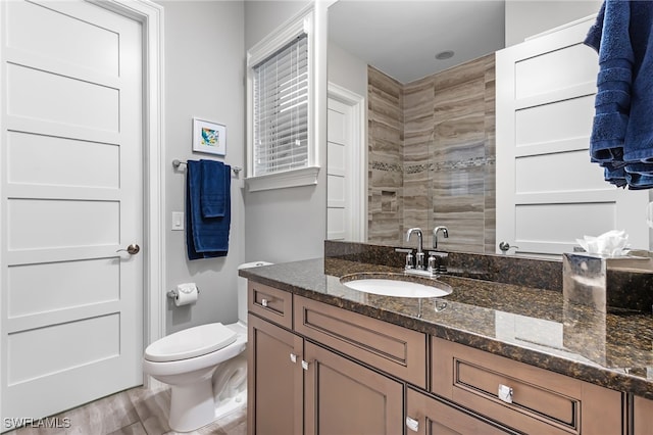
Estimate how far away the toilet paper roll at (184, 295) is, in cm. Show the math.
Edge pixels: (175, 291), (198, 291)
Actual span ≈ 15.9 cm
Span in the image = 198 − 175 = 23 px
Focal length ≈ 320 px
Depth = focal length × actual span ÷ span in the image = 320 × 15.9 ÷ 23 = 221.2 cm
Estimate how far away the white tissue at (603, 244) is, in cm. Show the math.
Edge pixels: (576, 247), (628, 239)
Actual span ≈ 14.1 cm
Span in the image = √((628 − 576)² + (247 − 239)²) = 53 px
Depth = focal length × actual span ÷ span in the image = 320 × 14.1 ÷ 53 = 85.1 cm
